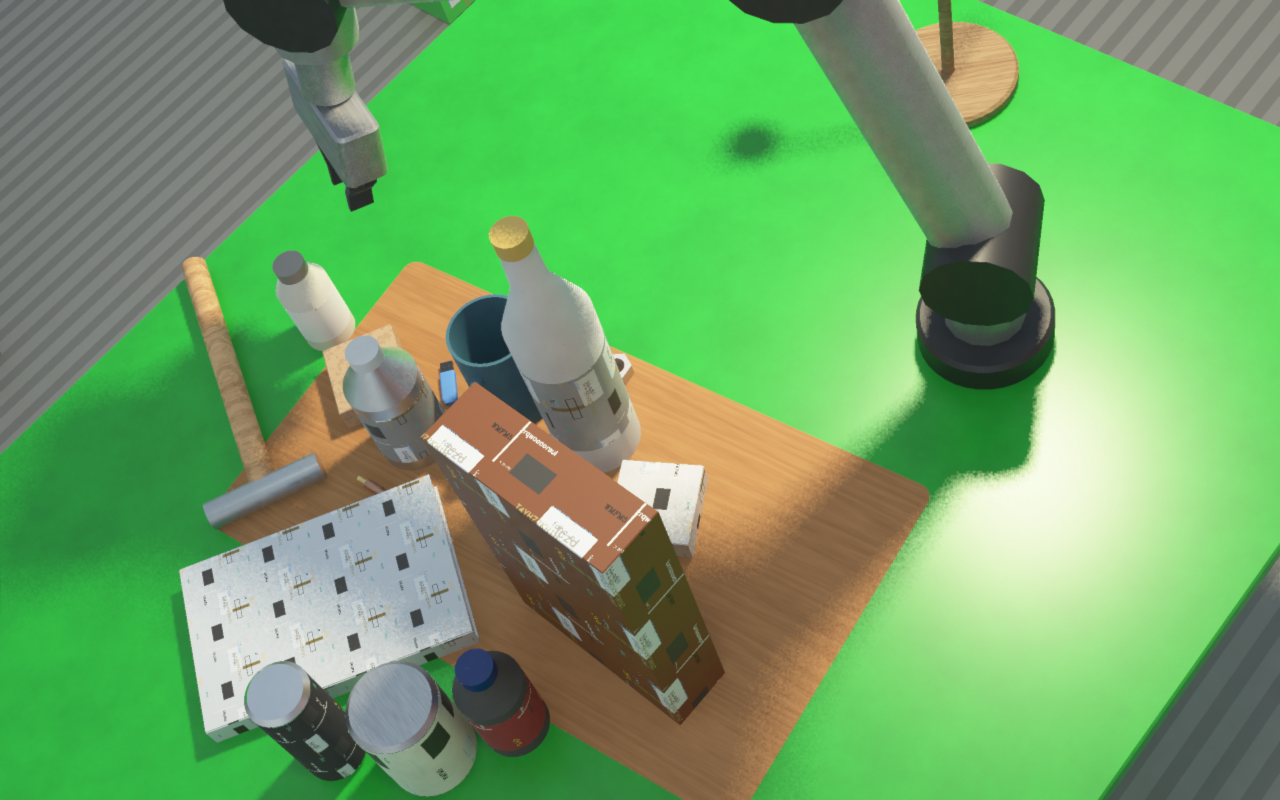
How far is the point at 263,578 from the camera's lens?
1392 mm

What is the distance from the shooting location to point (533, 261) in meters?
1.192

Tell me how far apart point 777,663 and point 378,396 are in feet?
1.320

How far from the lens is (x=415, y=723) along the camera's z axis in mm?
1195

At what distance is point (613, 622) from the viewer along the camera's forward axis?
113.5 centimetres

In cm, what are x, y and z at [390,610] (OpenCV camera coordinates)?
(-21.1, 17.8, 135.0)

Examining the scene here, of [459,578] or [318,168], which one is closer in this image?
[459,578]

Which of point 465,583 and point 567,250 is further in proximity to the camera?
point 567,250

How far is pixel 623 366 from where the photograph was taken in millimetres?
1459

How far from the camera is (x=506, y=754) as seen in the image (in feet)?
4.196

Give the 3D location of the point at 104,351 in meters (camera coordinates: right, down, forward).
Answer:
(-0.862, -0.078, 2.571)

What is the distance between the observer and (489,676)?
3.908 ft

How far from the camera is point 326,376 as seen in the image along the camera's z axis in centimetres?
152.4

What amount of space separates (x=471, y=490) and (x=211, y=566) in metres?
0.386

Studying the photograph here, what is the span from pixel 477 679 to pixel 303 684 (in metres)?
0.133

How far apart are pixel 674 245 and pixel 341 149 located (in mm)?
361

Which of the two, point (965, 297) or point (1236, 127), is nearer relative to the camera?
point (965, 297)
